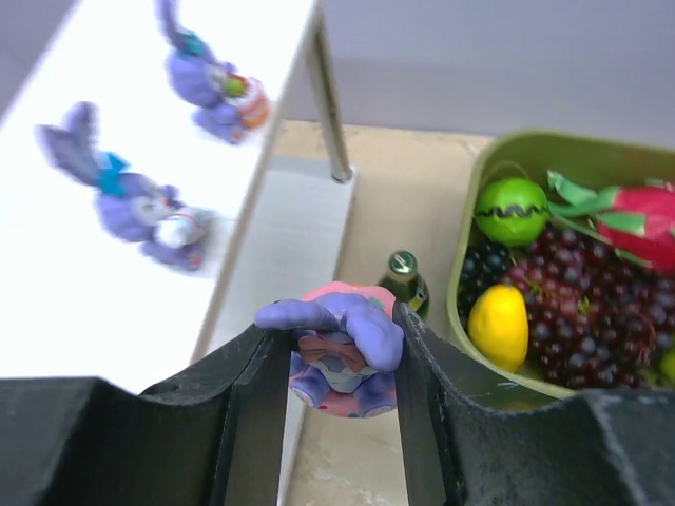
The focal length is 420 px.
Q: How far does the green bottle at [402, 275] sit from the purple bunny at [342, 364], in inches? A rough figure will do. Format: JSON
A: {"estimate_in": 10}
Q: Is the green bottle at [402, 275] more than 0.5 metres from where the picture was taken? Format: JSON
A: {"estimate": false}
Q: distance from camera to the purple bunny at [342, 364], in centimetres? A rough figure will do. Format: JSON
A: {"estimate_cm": 15}
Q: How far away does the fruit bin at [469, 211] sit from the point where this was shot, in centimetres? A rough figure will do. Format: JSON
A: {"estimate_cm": 42}
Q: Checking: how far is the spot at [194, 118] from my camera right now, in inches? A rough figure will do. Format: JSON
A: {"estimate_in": 10}
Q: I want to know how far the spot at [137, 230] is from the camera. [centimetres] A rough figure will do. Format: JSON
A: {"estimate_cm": 19}
